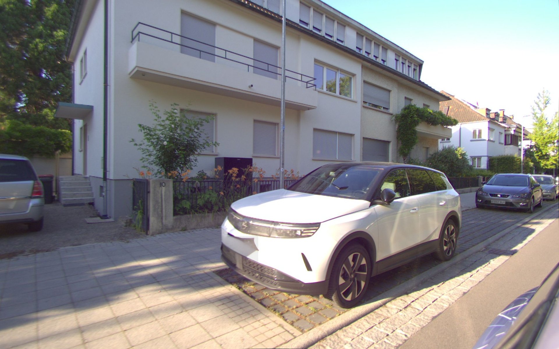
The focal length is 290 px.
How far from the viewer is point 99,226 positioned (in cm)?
679

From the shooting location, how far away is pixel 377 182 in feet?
12.5

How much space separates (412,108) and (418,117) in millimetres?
613

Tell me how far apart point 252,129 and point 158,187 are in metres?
5.59

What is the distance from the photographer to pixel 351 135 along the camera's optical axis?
50.1 feet

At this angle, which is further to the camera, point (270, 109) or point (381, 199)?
point (270, 109)

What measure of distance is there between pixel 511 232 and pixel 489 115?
34568 mm

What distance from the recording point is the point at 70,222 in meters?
7.18

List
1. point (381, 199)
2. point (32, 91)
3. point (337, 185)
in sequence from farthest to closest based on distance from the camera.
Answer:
point (32, 91) → point (337, 185) → point (381, 199)

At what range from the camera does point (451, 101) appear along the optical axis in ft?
119

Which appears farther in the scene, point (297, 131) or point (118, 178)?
point (297, 131)

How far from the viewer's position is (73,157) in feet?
50.3

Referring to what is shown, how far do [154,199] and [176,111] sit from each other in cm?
270

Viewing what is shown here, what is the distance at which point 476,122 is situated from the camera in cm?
3255

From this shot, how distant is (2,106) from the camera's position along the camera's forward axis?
64.3ft

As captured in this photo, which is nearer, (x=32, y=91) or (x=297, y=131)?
(x=297, y=131)

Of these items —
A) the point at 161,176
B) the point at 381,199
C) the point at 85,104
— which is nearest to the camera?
the point at 381,199

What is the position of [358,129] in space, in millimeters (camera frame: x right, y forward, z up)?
(4420, 15420, 2152)

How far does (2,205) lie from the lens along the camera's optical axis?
540 cm

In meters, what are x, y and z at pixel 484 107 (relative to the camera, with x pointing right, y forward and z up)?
(26.13, 36.19, 7.72)

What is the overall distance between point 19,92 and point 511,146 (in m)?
50.9

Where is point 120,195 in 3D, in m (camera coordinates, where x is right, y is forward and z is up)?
(-4.41, 8.20, -0.65)

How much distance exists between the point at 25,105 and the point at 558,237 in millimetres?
28265
